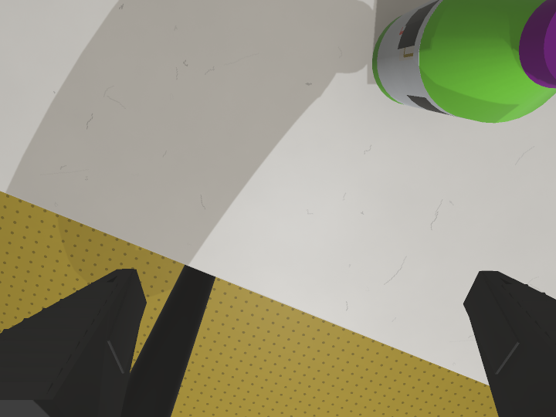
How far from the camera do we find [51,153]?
0.291 meters

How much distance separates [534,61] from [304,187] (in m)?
0.188

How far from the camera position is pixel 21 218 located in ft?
3.522

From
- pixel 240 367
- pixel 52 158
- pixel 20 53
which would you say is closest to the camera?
pixel 20 53

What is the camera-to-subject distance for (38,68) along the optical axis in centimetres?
27.2

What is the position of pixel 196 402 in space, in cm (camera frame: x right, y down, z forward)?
(-26.8, 63.9, 127.9)

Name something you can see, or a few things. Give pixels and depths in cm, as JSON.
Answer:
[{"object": "bottle", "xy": [470, 58], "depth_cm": 14.9}]

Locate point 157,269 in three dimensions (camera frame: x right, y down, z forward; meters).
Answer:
(-0.349, 0.177, 1.123)

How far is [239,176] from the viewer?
0.971 feet

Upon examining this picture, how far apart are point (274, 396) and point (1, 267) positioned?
916mm

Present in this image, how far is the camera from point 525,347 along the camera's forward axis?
93mm

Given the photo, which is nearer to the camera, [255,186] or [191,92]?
[191,92]

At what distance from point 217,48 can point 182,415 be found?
1334 millimetres

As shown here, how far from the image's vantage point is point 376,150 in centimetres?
28.9

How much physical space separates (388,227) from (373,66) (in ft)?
0.400

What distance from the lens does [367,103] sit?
0.278 metres

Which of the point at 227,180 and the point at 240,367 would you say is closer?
the point at 227,180

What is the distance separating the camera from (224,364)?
122.9 cm
